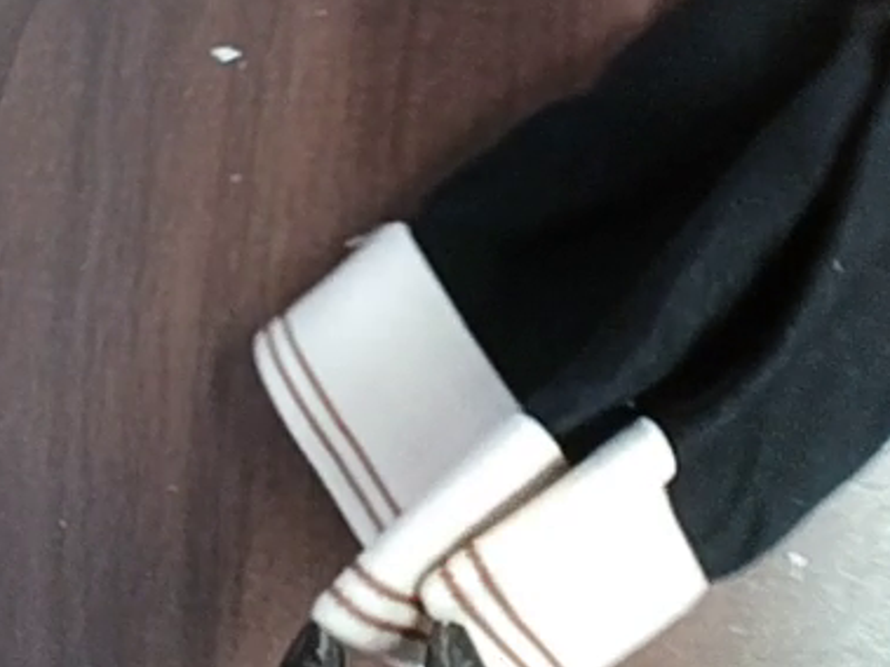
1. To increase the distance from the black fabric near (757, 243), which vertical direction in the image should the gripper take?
down
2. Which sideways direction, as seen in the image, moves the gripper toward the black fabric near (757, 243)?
right
